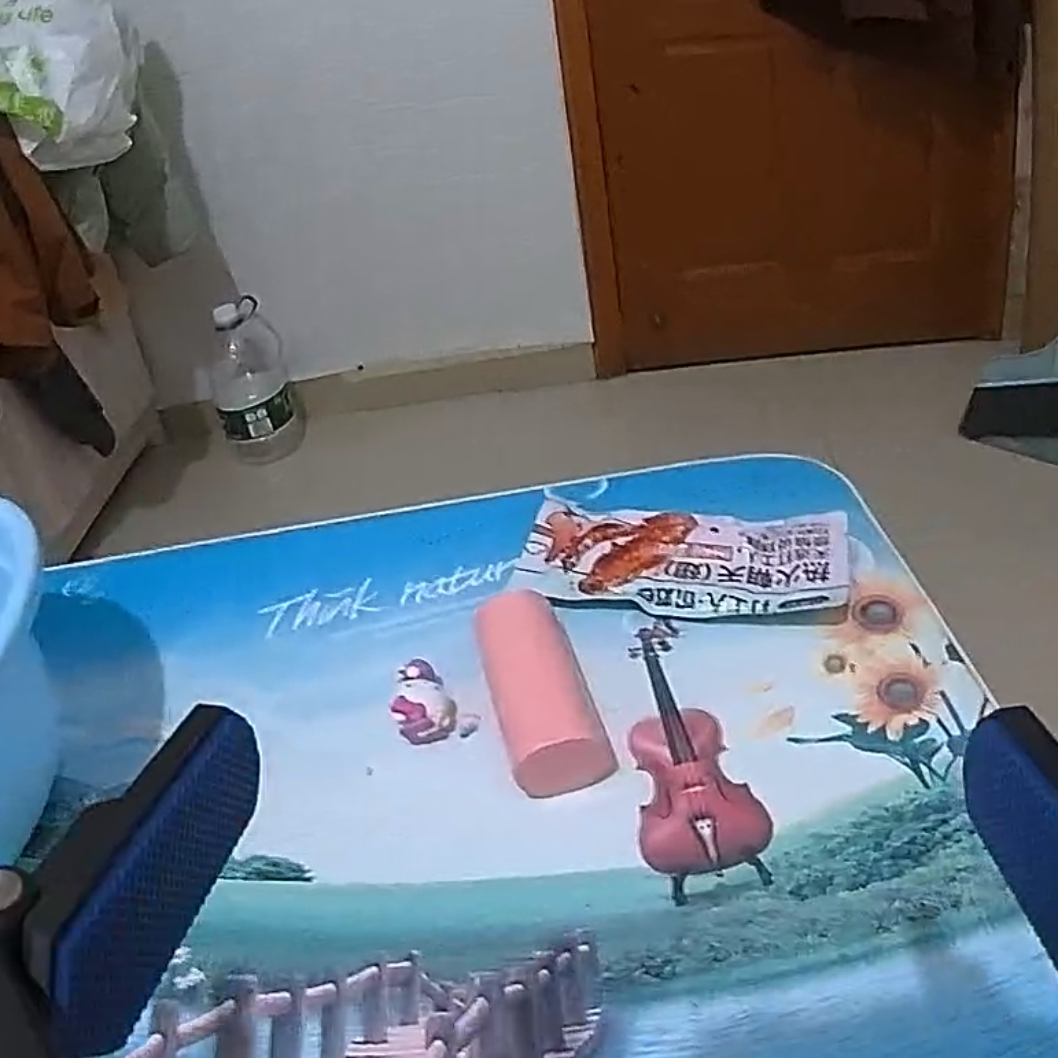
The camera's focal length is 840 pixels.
Operator: Please tell me how long the snack packet at (x=692, y=557) is.
Options: 15.6 cm | 10.0 cm
Robot: 15.6 cm
Operator: How broad is the pink cylinder at (x=541, y=696)?
Options: 7.5 cm | 0.8 cm | 1.7 cm | 3.6 cm
Robot: 3.6 cm
